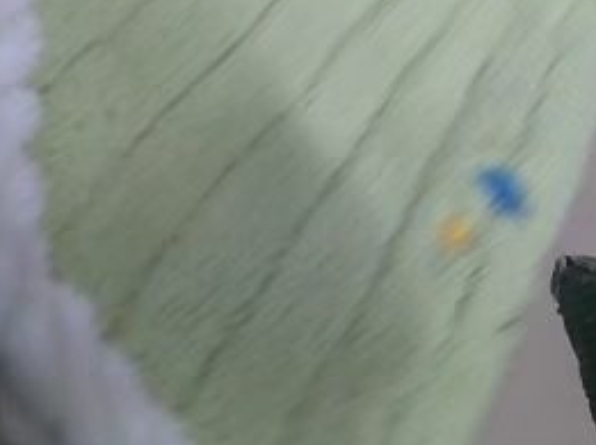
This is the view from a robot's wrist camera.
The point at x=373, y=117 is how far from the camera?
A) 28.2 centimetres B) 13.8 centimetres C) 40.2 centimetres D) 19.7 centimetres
B) 13.8 centimetres
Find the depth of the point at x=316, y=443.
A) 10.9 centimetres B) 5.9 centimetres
A) 10.9 centimetres
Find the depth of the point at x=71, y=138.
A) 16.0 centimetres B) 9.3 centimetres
B) 9.3 centimetres
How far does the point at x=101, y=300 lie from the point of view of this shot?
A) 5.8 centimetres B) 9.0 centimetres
B) 9.0 centimetres
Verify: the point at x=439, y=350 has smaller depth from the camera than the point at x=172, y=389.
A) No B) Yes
A) No
